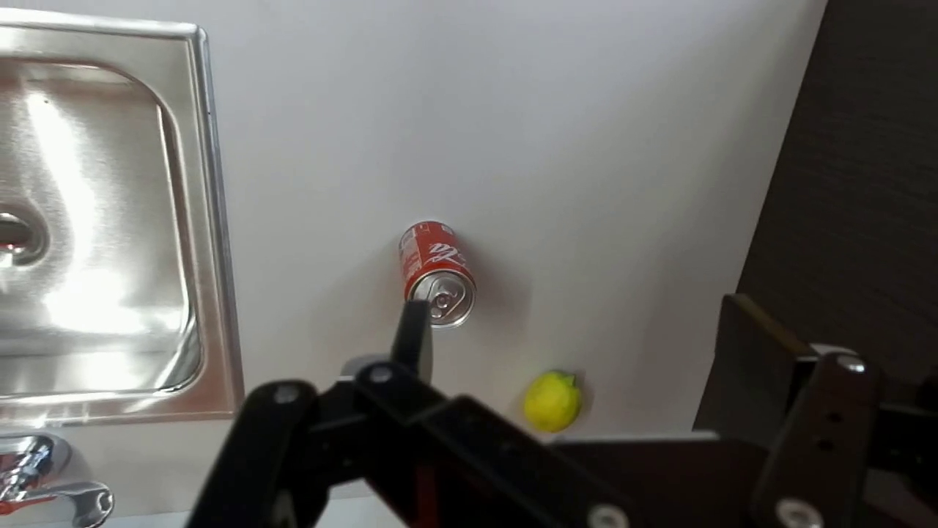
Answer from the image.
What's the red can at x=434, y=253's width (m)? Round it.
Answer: 0.05 meters
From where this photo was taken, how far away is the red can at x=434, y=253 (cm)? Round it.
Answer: Approximately 43 centimeters.
